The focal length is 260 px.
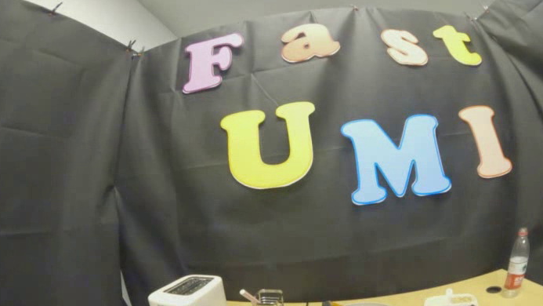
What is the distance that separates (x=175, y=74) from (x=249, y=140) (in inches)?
23.27

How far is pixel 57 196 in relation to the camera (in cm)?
68.4

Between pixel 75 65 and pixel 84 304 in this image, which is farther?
pixel 75 65

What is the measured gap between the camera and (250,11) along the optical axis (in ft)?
7.74

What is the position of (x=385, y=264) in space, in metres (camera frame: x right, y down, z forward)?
(0.410, 0.427, 0.733)

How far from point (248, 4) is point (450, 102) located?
91.18 inches

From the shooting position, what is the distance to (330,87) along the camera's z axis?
953 mm

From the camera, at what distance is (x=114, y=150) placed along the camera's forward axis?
1.02 metres

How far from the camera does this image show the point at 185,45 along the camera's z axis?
121.5cm

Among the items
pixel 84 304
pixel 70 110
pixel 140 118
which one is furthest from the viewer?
pixel 140 118

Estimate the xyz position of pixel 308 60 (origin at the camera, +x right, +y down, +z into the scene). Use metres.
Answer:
(0.159, -0.456, 1.014)

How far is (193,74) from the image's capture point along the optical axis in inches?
43.88

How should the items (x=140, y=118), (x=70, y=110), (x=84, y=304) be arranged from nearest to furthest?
(x=84, y=304)
(x=70, y=110)
(x=140, y=118)

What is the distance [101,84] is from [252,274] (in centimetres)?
124.1

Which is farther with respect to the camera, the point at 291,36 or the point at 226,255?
the point at 291,36

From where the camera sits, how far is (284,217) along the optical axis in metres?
0.84

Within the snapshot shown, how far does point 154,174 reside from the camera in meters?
0.97

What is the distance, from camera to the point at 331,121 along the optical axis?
0.91 metres

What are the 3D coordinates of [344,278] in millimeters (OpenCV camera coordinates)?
(262, 488, 749)

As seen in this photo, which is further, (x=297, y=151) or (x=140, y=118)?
(x=140, y=118)

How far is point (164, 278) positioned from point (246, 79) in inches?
40.02

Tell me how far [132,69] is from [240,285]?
4.490ft

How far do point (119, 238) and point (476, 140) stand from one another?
1.60 m
